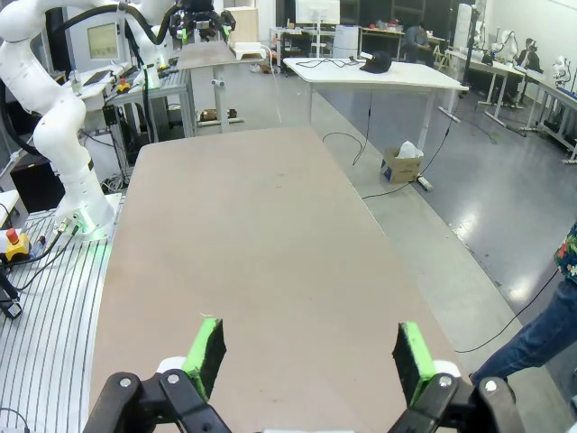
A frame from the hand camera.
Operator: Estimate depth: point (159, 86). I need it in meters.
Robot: roughly 2.142 meters
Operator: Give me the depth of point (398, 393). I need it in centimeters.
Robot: roughly 42.5 centimeters
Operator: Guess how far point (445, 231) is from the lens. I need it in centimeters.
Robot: roughly 206.7 centimeters
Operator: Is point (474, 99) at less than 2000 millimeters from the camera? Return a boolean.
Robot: false
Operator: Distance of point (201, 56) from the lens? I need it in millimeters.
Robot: roughly 2216 millimeters
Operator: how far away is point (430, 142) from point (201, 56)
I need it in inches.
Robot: roughly 95.2 inches
